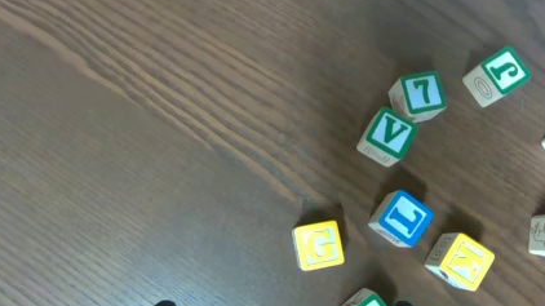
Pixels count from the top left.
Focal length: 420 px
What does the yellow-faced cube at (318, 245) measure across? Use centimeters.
3.1 cm
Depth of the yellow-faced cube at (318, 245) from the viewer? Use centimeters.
28.9 cm
